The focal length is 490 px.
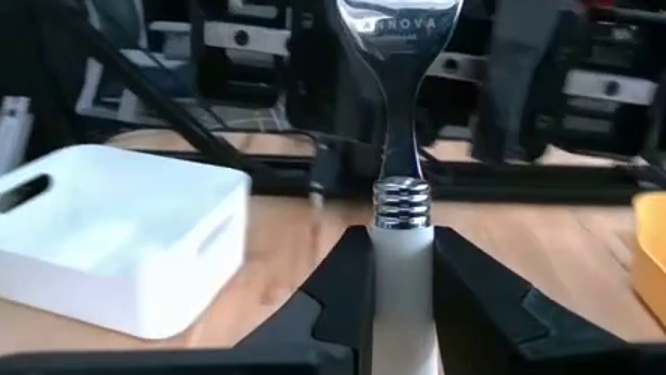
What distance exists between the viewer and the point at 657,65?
174 mm

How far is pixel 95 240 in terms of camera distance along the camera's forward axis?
47.2 centimetres

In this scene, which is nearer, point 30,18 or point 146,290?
point 146,290

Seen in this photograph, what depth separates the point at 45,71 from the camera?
1.673 feet

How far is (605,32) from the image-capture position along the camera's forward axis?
6.91 inches

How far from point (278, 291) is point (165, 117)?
24.0 cm

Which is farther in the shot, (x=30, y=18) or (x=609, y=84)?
(x=30, y=18)

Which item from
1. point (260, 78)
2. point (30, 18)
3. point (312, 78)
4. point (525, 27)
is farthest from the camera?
point (30, 18)

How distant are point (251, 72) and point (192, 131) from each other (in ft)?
1.190

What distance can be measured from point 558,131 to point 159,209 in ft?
1.265

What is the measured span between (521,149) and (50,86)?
1.674 feet

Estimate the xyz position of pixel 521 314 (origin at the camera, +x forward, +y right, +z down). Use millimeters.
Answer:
(66, 26, 17)

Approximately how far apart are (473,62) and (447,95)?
0.71 inches

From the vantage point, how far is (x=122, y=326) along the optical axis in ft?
1.222

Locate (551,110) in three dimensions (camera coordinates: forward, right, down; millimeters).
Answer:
(176, 81, -29)

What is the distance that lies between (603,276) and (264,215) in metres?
0.341

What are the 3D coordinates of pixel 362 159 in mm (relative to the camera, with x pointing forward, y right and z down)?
(548, 34, -32)

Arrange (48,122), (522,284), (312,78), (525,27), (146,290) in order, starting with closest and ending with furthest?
(522,284) < (525,27) < (312,78) < (146,290) < (48,122)

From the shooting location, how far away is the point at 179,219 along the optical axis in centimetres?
47.5

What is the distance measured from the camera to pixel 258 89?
204 mm

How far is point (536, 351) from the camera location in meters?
0.056

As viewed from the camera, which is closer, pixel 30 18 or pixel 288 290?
pixel 288 290

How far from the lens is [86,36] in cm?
49.4
